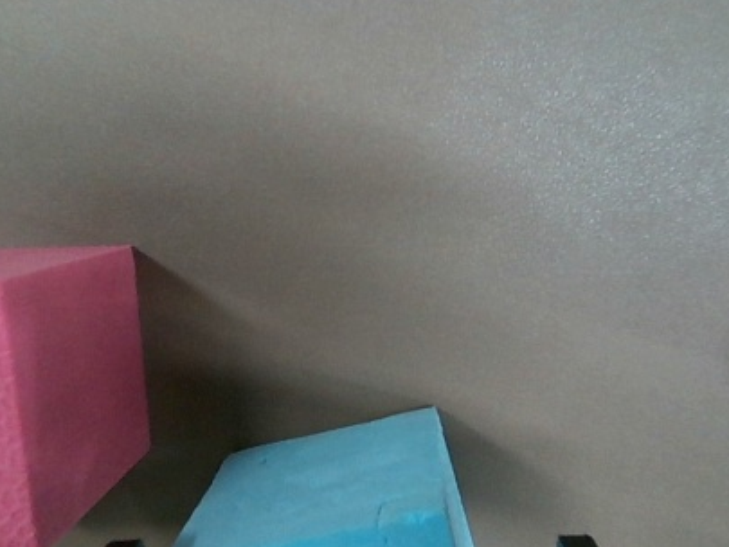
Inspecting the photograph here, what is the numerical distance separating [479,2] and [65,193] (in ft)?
0.391

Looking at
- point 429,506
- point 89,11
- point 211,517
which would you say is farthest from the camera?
point 89,11

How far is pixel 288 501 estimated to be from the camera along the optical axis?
154 millimetres

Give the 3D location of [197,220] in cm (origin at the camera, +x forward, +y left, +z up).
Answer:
(18.9, 4.4, 1.4)

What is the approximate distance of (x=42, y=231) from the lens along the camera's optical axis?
0.193 meters

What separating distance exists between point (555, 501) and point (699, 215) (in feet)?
0.288

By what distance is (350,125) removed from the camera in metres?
0.182

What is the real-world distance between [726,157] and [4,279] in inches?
6.65

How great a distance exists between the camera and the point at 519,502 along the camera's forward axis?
0.634 ft

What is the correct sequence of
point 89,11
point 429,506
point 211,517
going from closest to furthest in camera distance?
1. point 429,506
2. point 211,517
3. point 89,11

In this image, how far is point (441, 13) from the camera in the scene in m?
0.175

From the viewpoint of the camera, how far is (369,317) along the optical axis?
0.620 feet

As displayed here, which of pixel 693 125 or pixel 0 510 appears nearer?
pixel 0 510

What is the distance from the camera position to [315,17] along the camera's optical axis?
0.178m

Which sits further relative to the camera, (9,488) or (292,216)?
(292,216)

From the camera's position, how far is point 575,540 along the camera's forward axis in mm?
140

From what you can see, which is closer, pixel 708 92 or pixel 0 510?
pixel 0 510

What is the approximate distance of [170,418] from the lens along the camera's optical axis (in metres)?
0.198

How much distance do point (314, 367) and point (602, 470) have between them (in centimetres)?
8.5

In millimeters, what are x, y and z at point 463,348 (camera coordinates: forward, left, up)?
(188, -27, -20)

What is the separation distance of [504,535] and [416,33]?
139 millimetres

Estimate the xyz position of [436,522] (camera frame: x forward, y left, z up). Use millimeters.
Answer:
(133, -14, -48)

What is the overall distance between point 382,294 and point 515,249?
3.7 centimetres
